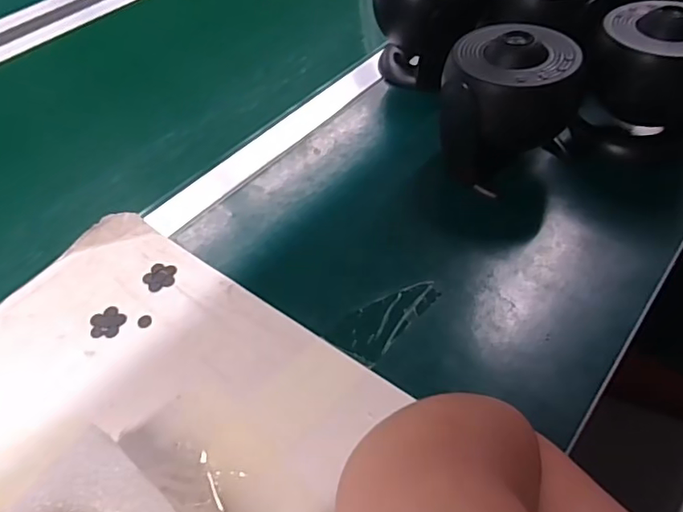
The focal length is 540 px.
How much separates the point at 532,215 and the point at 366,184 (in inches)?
6.26

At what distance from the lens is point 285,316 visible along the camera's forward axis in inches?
16.34

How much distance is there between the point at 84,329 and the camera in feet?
1.388

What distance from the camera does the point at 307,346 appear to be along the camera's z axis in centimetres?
39.8

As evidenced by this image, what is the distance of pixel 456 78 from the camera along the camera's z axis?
437mm

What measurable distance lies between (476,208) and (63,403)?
369 millimetres

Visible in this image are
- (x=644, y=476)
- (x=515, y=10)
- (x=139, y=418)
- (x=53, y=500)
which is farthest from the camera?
(x=644, y=476)

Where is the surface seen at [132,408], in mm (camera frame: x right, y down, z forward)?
(-140, 102, 380)

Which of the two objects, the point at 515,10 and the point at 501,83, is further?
the point at 515,10

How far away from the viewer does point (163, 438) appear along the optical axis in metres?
0.363

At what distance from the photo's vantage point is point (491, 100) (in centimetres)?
42.5

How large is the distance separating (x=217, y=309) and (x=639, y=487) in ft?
2.312

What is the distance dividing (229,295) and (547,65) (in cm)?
31.3

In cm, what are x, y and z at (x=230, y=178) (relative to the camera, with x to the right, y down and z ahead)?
(-10.8, -7.7, 53.0)

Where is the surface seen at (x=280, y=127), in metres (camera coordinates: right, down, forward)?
(-0.064, -0.137, 0.572)

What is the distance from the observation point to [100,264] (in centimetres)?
46.0

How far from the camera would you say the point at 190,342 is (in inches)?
16.19

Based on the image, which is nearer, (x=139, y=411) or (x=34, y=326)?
(x=139, y=411)

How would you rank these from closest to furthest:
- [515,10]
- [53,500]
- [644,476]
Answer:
[53,500]
[515,10]
[644,476]

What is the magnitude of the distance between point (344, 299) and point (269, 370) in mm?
78

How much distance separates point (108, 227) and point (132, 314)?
9.6cm

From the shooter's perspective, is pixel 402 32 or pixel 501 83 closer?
pixel 501 83

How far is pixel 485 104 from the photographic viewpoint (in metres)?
0.427
